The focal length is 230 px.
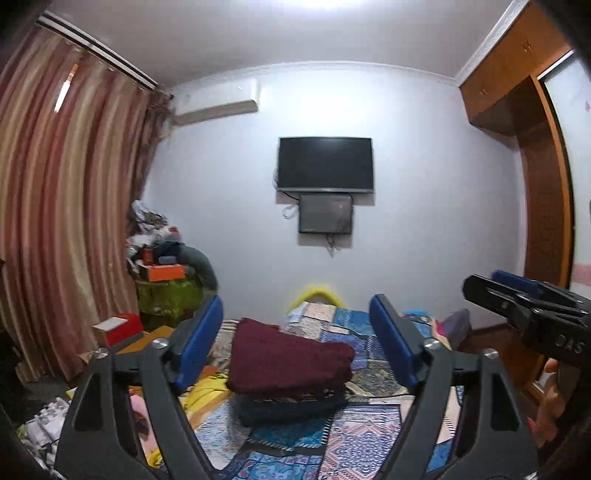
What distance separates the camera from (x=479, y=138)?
1.49 meters

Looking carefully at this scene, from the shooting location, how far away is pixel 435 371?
0.223 ft

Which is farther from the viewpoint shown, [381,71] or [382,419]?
[381,71]

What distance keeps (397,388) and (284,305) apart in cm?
136.1

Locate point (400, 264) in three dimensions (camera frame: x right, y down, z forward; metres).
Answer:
(0.821, 0.211, 1.651)

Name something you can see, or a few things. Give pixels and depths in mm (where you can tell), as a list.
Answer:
- curtain (55, 222)
- yellow garment (207, 391): 485 mm
- cluttered green bin (166, 292): 1405 mm
- wardrobe (543, 185)
- folded maroon garment (288, 364): 416 mm

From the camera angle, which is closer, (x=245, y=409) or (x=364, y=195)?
(x=245, y=409)

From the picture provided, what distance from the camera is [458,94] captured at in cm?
148.7

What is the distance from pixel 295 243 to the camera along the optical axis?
1.75 m

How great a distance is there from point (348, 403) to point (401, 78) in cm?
236.5

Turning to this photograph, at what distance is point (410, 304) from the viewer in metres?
1.65

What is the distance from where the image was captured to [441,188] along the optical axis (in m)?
1.57

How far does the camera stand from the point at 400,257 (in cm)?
164.9

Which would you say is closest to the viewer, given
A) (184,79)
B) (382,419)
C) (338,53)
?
(382,419)

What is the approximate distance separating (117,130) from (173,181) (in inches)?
30.15

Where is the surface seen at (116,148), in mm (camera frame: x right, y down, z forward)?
(-1487, -737, 1327)

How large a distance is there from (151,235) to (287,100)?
160.2 cm

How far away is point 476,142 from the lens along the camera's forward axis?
149.8 cm
